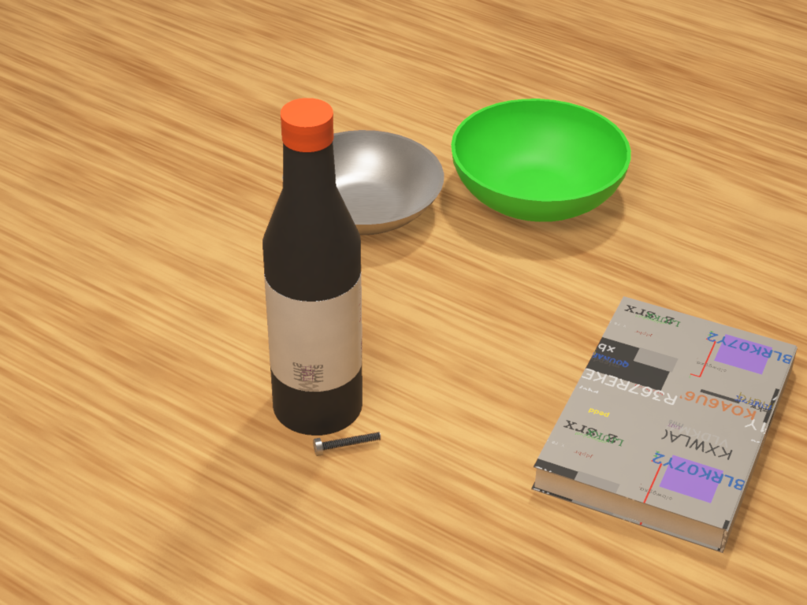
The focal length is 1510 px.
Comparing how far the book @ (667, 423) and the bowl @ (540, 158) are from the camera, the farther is the bowl.
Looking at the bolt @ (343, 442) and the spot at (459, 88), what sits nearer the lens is the bolt @ (343, 442).
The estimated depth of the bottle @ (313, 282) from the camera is 35.4 in.
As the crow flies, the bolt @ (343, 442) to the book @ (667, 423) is 8.2 in.
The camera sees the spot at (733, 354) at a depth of 40.0 in.
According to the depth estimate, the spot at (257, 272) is 43.7 in from the camera.
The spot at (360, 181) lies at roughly 46.9 in from the camera.
